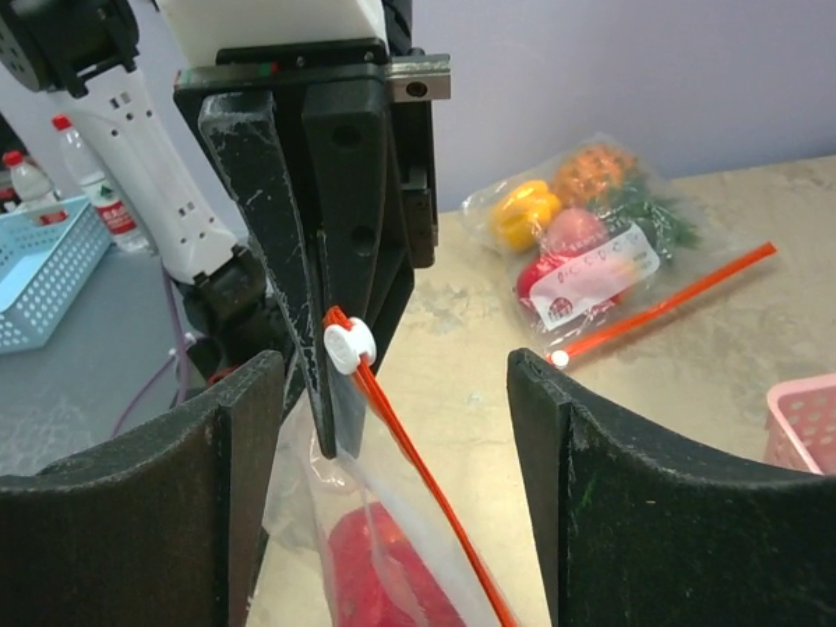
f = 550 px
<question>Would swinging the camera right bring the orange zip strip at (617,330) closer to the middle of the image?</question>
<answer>yes</answer>
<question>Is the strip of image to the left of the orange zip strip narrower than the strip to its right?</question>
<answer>no</answer>
